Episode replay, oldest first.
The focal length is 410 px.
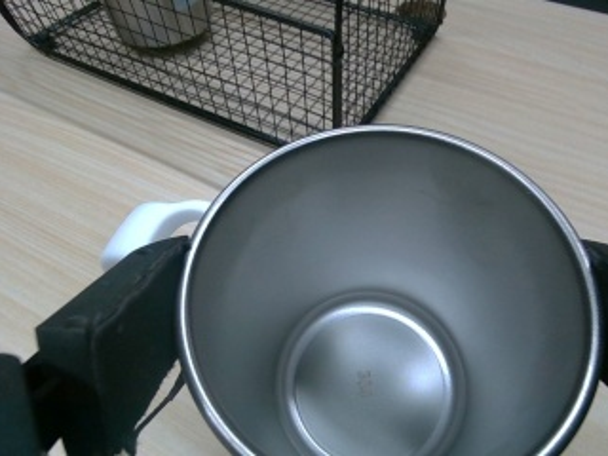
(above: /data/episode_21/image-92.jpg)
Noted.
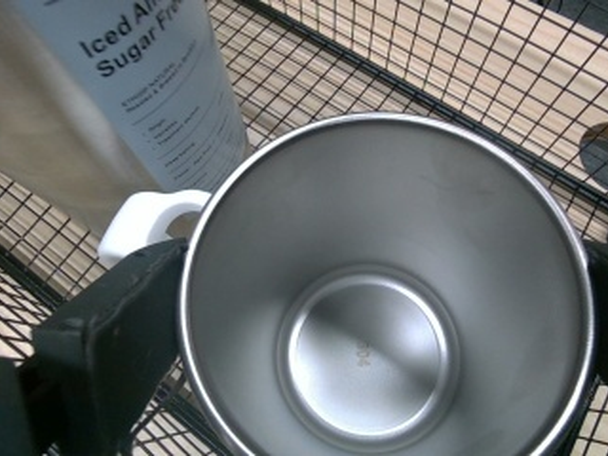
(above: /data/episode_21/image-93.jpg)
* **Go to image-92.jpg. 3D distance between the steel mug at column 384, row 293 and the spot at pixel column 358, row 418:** 1.4 inches
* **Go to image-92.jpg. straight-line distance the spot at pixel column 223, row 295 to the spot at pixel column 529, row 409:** 2.7 inches
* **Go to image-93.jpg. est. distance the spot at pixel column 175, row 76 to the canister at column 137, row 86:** 0.5 inches
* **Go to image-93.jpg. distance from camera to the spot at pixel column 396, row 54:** 10.0 inches
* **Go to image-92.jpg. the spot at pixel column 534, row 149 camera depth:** 11.4 inches
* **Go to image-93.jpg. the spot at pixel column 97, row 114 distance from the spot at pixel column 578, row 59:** 10.9 inches
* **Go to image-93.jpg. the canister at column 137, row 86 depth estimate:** 4.4 inches
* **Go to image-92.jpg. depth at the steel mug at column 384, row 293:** 4.7 inches
